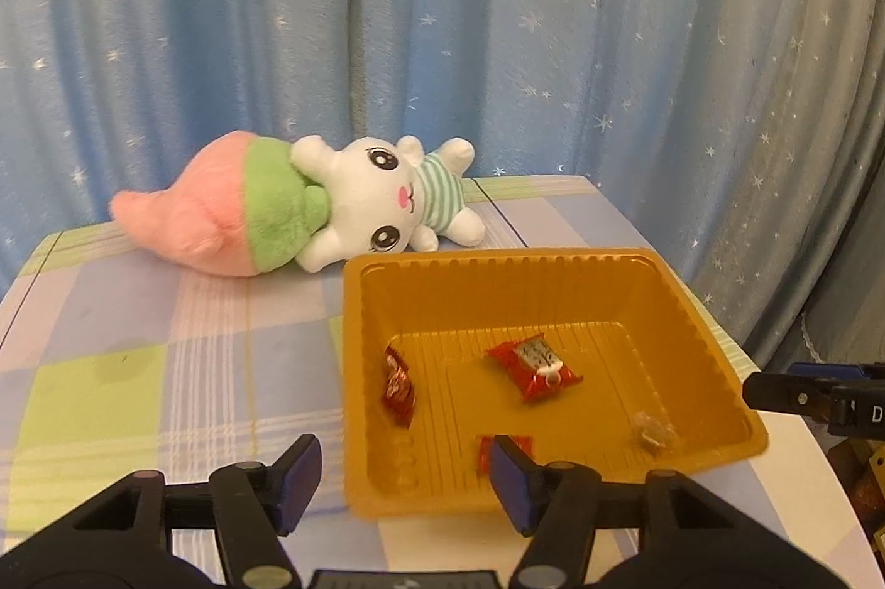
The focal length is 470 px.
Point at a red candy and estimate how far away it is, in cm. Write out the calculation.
Position in the image: (530, 362)
Opposite edges: (514, 381), (552, 350)
Apparent size = √((552 − 514)² + (381 − 350)²) = 49 px
Real size ≈ 3.7 cm
Depth = focal length × real size ÷ apparent size = 470 × 3.7 ÷ 49 = 35.5 cm
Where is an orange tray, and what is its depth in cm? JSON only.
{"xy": [614, 314], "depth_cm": 40.2}
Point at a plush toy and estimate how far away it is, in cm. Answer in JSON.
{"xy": [254, 203], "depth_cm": 37.3}
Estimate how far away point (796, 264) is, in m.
0.93
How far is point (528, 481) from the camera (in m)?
0.10
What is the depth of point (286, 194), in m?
0.39
